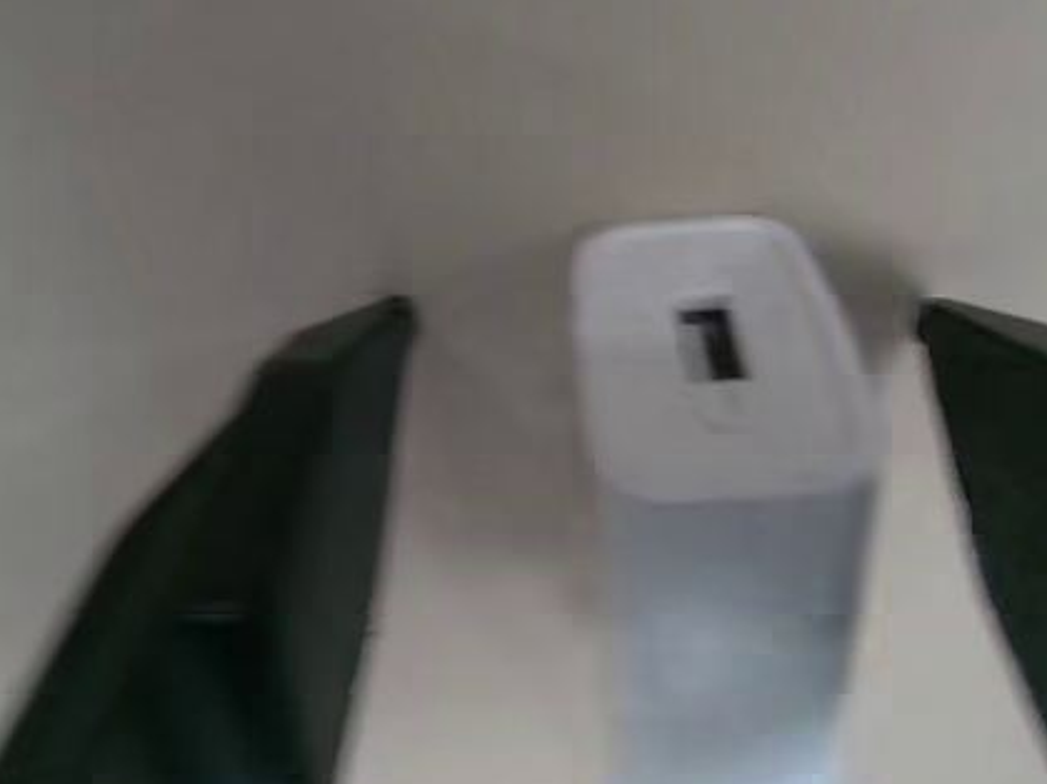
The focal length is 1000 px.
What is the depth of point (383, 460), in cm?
9.6
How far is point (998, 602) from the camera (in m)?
0.089
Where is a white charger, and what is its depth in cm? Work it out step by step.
Location: (725, 453)
Endpoints: (600, 530), (873, 504)
Span in the image = sqrt((873 - 600)**2 + (530 - 504)**2) = 274 px
Real span ~ 2.3 cm
Distance from the camera = focal length * real span / span in the image = 1000 * 2.3 / 274 = 8.4 cm
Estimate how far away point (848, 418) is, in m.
0.083
